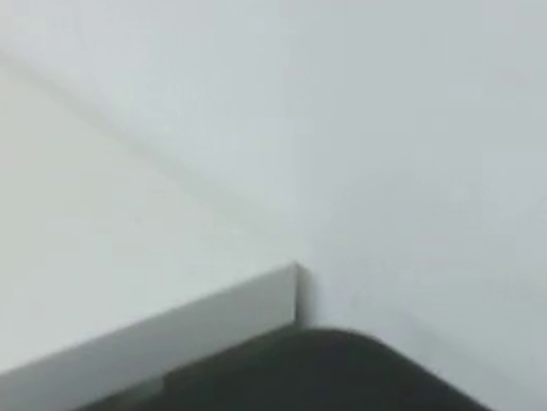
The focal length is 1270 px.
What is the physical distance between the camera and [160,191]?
68.1 cm

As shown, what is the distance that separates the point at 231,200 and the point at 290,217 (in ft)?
0.154

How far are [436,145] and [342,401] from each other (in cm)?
11.1

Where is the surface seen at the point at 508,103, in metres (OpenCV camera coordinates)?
(0.086, -0.037, 0.480)

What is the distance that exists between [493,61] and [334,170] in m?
0.116

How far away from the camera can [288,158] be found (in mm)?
603

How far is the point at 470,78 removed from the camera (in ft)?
1.610

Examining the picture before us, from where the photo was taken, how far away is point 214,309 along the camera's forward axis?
0.600 metres

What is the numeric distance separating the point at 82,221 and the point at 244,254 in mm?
89

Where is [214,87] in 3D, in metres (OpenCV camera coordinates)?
(-0.029, -0.058, 0.633)

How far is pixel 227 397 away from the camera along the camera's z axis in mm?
484

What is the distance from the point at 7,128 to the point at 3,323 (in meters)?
0.207

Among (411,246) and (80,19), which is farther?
(80,19)

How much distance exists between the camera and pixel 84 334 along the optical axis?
0.560 metres

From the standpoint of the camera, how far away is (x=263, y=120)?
609 millimetres

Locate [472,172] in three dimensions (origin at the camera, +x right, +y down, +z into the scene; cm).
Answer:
(7.8, -1.2, 50.5)

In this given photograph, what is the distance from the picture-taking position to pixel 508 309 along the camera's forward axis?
0.511m

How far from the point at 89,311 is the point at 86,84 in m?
0.201

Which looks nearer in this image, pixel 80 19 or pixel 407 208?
pixel 407 208

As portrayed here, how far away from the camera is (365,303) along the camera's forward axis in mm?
585

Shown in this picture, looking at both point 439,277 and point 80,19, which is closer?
point 439,277
